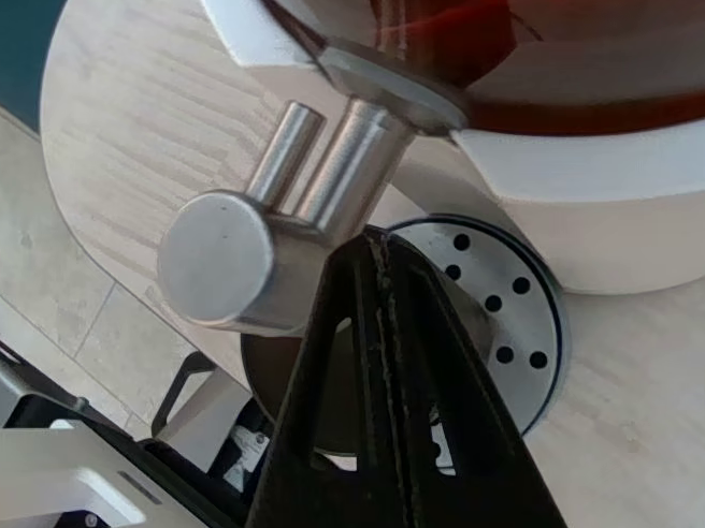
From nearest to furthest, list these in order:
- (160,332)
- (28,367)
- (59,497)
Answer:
(59,497) < (28,367) < (160,332)

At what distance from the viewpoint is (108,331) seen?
1.454m

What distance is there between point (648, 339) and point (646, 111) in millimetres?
233

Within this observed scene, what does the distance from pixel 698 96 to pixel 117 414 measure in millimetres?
1451

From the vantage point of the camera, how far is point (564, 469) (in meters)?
0.343

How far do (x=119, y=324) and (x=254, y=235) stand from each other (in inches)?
55.45

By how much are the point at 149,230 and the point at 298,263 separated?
0.340 metres

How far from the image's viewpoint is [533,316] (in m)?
0.309

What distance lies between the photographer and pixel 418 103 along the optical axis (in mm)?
138

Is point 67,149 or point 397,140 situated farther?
point 67,149

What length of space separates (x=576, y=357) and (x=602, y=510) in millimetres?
74

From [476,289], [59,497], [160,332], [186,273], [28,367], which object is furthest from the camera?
[160,332]

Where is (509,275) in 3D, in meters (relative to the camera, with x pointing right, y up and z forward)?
(0.070, -0.005, 0.314)

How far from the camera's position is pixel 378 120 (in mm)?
145

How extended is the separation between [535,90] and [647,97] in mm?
20

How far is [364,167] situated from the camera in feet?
0.470

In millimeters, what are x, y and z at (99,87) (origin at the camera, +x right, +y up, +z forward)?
(-175, 122, 471)

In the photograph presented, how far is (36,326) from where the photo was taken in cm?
154.0

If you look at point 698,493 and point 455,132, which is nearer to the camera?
point 455,132

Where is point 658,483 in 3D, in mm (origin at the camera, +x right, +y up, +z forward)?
(144, -104, 328)

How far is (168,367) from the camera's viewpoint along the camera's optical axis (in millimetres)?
1380

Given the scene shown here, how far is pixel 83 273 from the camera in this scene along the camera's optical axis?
1.496m

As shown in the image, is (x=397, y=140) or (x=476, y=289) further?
(x=476, y=289)
